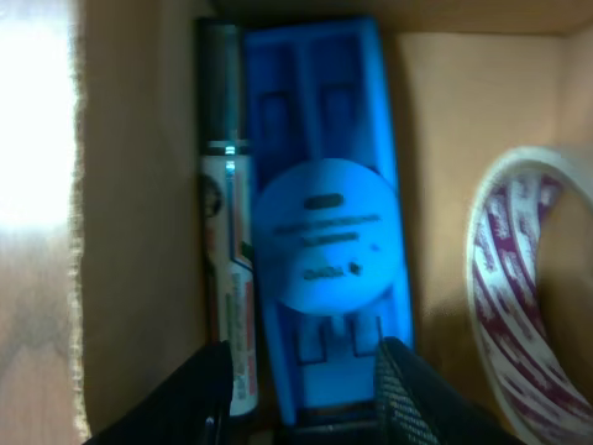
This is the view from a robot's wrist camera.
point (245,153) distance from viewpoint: 12.7 centimeters
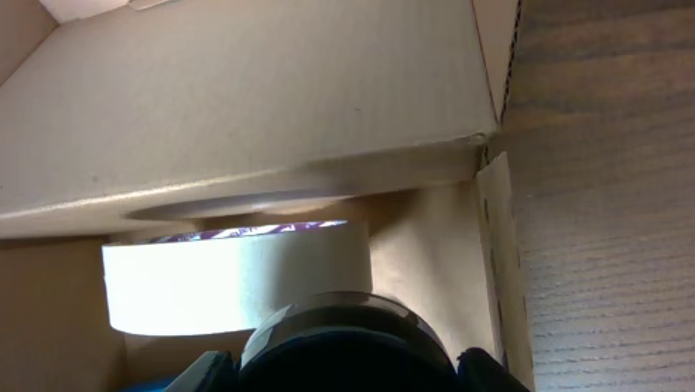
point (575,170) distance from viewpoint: 17.8 centimeters
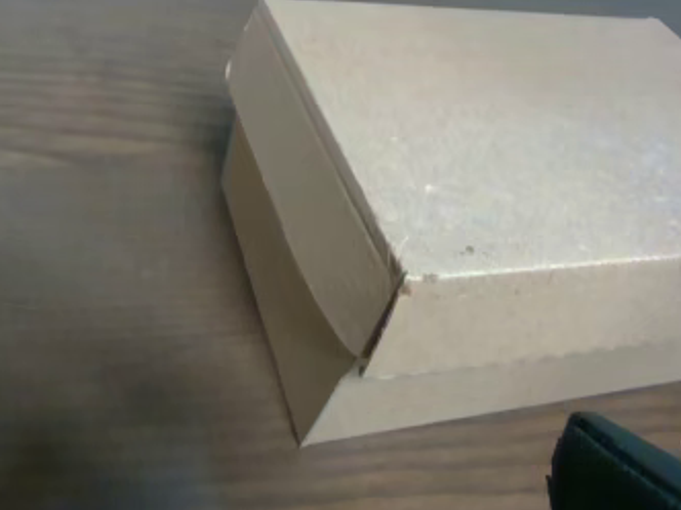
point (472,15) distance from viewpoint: 27.5 centimeters
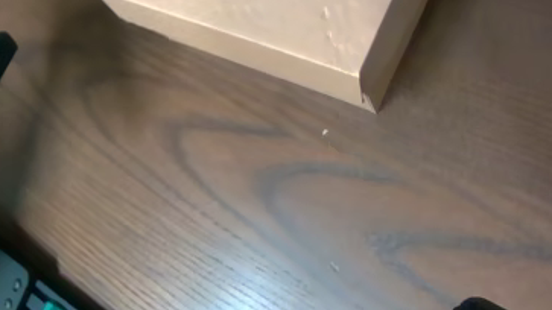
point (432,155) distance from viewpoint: 35.4 centimeters
